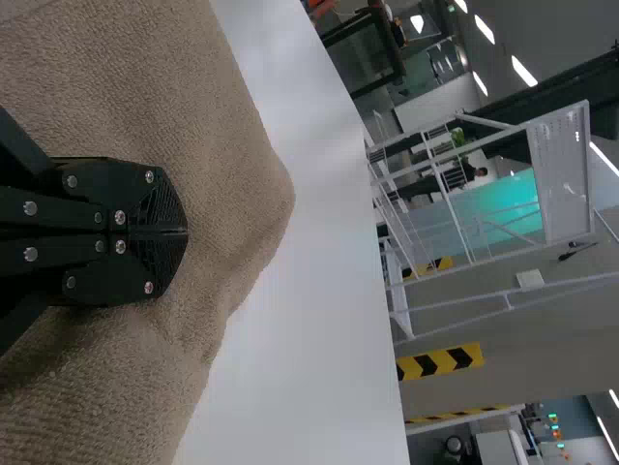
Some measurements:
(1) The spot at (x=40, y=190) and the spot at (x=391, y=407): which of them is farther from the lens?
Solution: spot at (x=391, y=407)
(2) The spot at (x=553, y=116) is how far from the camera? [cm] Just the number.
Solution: 131.4
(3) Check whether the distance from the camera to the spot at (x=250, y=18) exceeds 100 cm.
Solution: no
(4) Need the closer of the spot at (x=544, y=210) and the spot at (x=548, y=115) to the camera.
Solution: spot at (x=548, y=115)
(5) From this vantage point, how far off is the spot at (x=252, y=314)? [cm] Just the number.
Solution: 26.9
